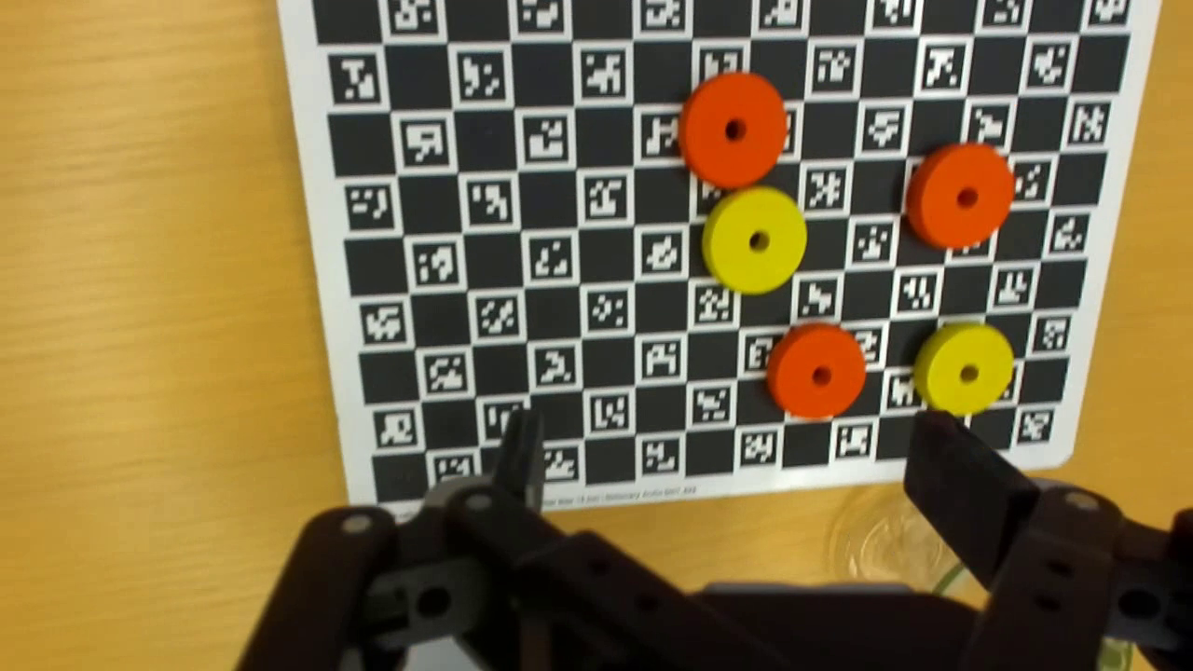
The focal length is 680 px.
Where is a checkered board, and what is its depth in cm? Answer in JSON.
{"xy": [519, 290], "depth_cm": 24.4}
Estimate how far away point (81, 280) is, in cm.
23.8
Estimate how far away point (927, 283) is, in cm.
26.3
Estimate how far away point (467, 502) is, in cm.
11.3
